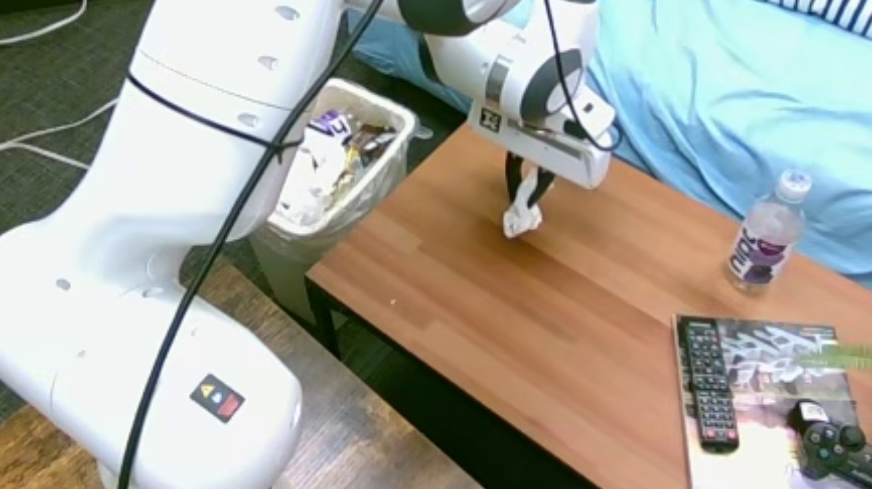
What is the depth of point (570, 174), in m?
1.02
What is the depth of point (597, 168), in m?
0.98
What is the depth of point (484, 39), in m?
0.87
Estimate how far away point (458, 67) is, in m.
0.88
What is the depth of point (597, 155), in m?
0.97
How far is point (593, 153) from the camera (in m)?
0.97
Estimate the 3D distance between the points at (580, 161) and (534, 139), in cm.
6.9
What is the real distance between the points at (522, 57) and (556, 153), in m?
0.21
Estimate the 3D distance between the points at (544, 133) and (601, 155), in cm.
8.1
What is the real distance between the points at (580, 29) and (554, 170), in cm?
22.4
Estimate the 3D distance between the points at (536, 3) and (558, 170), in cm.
24.1
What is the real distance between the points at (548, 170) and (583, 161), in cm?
6.4
